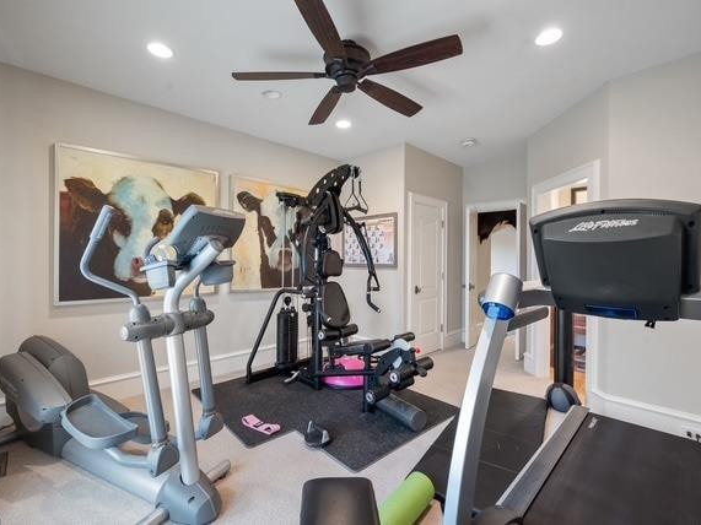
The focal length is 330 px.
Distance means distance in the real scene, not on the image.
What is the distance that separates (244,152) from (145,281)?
175cm

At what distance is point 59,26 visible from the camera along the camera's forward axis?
2.07 m

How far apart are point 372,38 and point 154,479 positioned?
2827 mm

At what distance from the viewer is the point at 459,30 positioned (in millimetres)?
2099

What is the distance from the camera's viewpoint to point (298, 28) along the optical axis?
2.08m

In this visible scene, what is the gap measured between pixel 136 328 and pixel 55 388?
97 cm

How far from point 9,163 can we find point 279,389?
2.79m

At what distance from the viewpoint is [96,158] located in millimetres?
2799

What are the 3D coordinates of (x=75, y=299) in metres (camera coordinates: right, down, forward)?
(-2.25, 0.31, 2.72)

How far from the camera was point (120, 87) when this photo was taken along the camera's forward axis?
9.18 feet

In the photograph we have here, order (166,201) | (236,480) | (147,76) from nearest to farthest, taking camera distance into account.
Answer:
(236,480) → (147,76) → (166,201)

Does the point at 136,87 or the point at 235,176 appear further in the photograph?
the point at 235,176

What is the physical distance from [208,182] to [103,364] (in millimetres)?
1934

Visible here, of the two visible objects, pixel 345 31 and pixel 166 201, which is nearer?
pixel 345 31

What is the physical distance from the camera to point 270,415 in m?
2.69

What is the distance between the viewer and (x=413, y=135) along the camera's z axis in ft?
12.7

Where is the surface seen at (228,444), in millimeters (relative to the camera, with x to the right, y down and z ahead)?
(-828, 1242, 2267)

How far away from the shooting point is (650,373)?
98.5 inches

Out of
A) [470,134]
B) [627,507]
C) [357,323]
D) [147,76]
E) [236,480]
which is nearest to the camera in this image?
[627,507]

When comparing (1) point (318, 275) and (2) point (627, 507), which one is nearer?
(2) point (627, 507)

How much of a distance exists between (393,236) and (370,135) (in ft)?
4.03

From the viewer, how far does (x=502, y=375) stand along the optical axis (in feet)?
12.2

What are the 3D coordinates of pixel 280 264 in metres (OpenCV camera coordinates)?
(-0.86, 0.02, 4.10)
